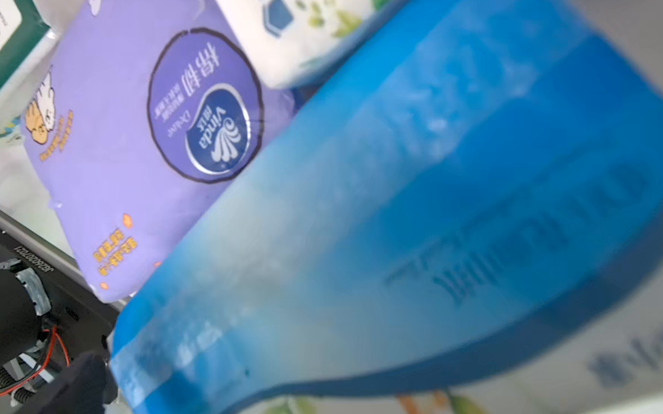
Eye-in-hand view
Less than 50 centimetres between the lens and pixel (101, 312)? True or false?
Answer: true
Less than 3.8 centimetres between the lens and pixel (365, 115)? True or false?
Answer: false
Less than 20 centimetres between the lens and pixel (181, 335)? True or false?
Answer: true
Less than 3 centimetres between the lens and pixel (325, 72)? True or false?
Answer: false
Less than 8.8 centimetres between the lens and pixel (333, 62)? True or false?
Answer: true
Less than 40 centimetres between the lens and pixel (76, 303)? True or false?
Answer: true
